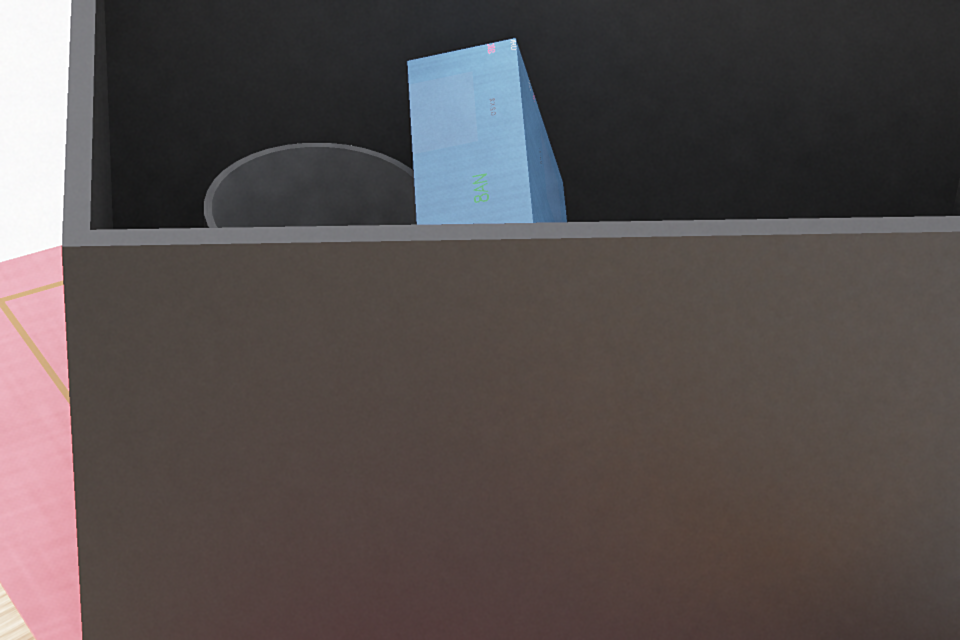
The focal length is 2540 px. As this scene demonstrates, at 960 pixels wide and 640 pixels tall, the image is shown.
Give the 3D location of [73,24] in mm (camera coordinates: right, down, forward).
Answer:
(-139, -101, 867)

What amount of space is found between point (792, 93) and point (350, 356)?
1.082 ft

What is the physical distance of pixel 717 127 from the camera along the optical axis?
3.510 ft

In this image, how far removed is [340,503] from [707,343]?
0.13 m

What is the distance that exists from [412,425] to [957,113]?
36.2 centimetres

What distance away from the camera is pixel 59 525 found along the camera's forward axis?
0.99m

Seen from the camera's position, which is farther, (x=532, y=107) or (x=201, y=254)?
(x=532, y=107)

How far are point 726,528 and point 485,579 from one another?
0.08 metres

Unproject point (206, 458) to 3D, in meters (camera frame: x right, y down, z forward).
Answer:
(-0.088, 0.045, 0.822)

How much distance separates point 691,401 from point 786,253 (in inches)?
2.51

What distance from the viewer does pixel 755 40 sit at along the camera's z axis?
41.17 inches

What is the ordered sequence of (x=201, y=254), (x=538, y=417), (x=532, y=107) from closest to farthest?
(x=201, y=254) → (x=538, y=417) → (x=532, y=107)

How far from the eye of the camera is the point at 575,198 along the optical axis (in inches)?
42.69

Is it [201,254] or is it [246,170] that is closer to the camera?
[201,254]

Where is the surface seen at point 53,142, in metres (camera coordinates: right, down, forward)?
(-0.454, -0.189, 2.706)

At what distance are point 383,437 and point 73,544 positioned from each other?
0.683 feet

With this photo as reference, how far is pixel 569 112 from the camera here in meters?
1.06

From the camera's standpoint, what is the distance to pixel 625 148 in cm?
107.1

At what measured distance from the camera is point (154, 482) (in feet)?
2.71

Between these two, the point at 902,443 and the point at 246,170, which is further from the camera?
the point at 246,170

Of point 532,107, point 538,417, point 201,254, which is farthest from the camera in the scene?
point 532,107

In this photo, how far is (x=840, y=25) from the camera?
1046 mm

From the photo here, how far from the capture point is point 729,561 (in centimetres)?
87.5
